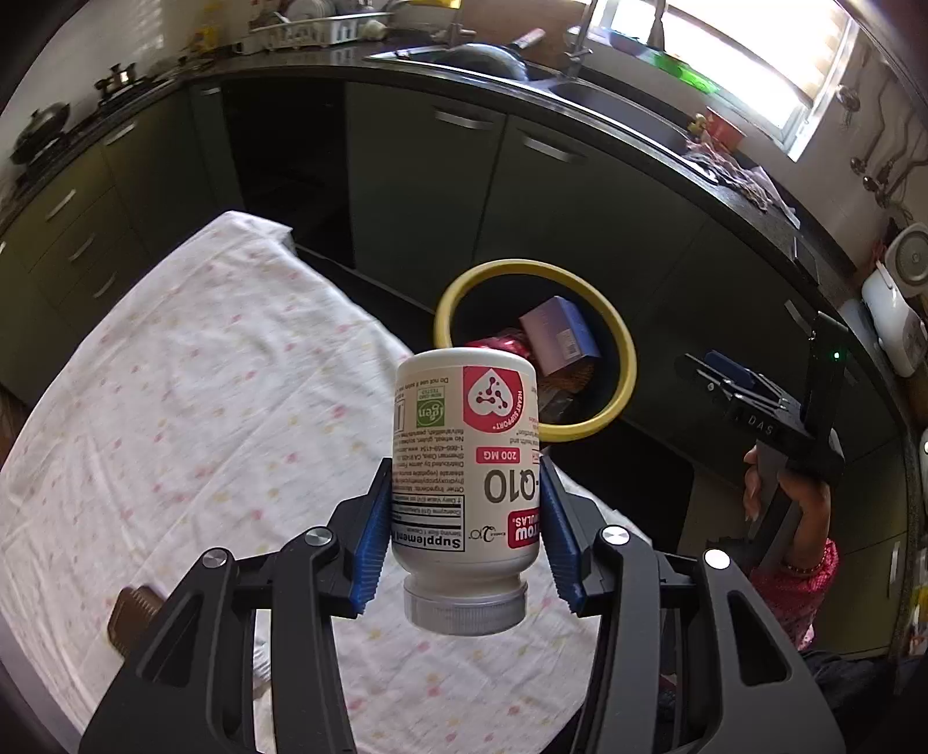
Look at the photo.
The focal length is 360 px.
Query: Ignore everything else; how wide is the supplement bottle?
Result: 42 mm.
Query: What's the distance to the supplement bottle from the camera position?
Result: 96 mm.
Query: Give me the depth of the cloth near (227, 404).
Result: 246 mm.
Query: how far apart the cloth near (227, 404) and the supplement bottle near (465, 409)
Result: 243 mm.
